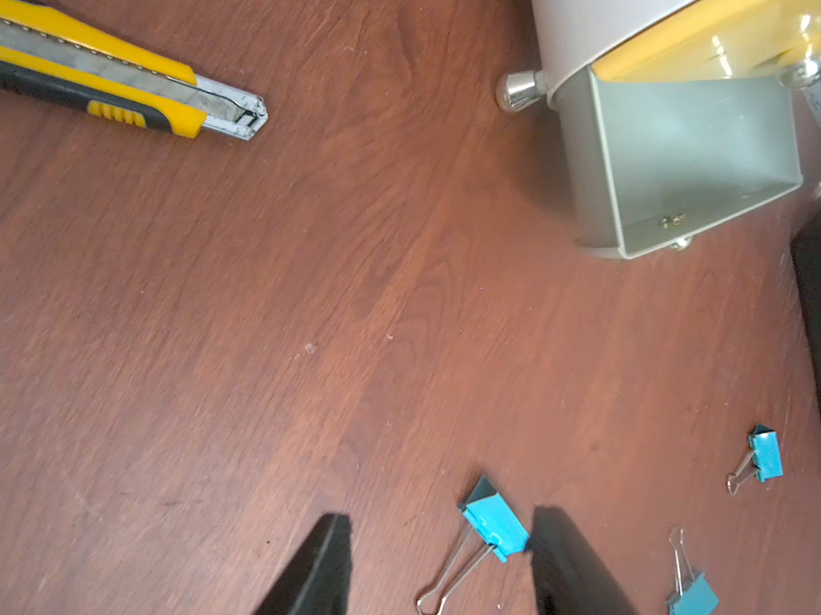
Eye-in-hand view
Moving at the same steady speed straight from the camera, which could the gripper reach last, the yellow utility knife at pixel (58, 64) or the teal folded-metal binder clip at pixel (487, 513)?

the teal folded-metal binder clip

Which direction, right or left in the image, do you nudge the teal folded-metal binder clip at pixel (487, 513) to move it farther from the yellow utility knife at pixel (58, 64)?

right

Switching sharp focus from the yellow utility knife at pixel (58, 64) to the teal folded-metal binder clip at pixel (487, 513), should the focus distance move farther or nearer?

farther

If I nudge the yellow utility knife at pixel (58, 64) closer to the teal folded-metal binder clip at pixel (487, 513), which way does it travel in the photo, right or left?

right

